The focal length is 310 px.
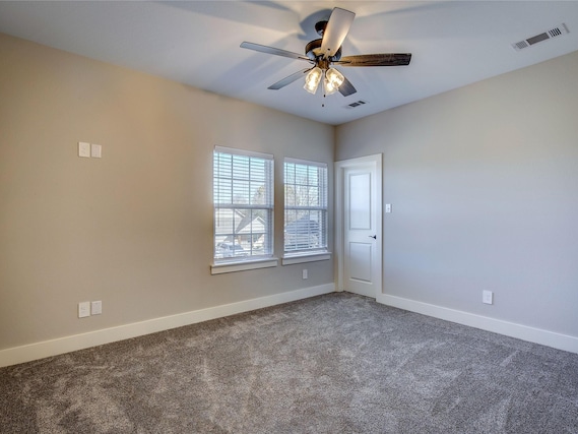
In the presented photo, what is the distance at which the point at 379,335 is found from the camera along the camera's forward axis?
312 cm

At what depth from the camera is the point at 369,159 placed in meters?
4.42

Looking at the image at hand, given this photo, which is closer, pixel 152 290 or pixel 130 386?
pixel 130 386

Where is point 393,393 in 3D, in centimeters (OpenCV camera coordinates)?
(71, 120, 210)

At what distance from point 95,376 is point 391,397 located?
84.5 inches

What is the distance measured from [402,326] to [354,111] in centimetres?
281

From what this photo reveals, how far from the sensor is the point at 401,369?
7.99 ft

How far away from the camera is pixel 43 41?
2.57 m

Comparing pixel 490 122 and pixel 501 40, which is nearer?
pixel 501 40

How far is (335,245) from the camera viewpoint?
4.88 m

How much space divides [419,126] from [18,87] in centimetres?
408

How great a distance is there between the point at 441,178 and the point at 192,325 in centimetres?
333

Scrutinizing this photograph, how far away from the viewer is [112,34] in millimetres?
2470

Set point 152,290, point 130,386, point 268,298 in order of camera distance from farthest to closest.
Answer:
point 268,298 → point 152,290 → point 130,386

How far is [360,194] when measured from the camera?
4674 mm

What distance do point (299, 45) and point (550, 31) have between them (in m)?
1.96

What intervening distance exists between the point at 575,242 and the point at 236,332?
3.26m

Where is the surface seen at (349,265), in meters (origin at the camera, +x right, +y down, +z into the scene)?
(0.95, 0.76, 4.83)

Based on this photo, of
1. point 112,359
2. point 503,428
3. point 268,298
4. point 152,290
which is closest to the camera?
point 503,428

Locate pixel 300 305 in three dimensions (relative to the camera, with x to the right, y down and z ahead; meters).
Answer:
(0.15, 1.18, 4.12)

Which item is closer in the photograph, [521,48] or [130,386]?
[130,386]

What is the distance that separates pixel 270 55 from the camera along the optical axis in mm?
2766

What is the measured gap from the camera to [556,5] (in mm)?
2128
